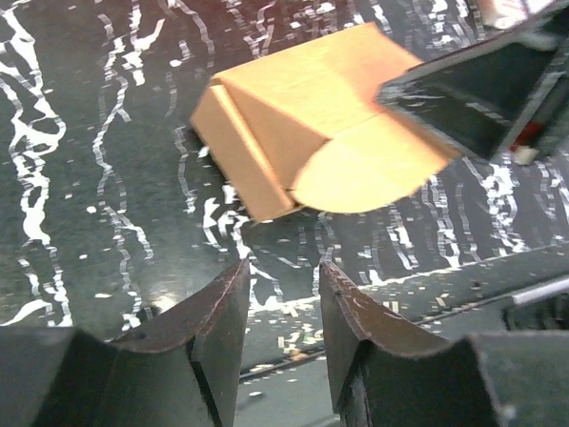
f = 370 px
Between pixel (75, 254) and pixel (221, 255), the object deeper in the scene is pixel (221, 255).
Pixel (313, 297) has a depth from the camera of 28.7cm.
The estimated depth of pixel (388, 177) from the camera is 18.9cm.
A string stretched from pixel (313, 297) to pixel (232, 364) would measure 18.1cm.
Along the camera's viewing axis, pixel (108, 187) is 24.1cm out.
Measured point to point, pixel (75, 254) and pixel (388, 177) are 18.6cm apart.
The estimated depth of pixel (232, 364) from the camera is 11.0cm.
